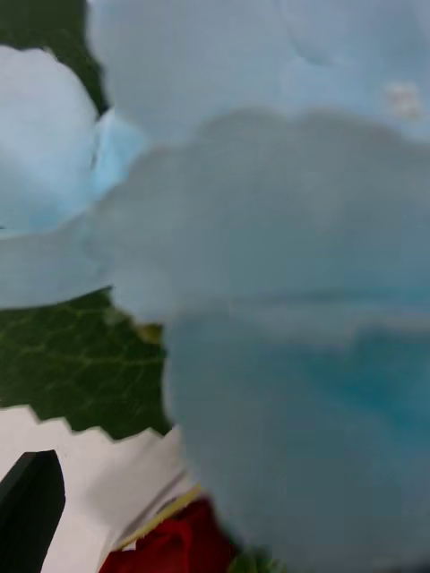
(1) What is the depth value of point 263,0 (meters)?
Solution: About 0.078 m from the camera.
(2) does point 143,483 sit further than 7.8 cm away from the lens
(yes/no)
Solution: Yes
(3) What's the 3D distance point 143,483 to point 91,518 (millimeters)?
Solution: The distance is about 35 mm.
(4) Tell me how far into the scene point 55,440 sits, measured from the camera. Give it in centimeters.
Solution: It's 13.5 cm away.
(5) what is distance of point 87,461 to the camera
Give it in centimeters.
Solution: Approximately 14.2 cm.
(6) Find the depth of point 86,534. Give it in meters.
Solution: Looks like 0.168 m.
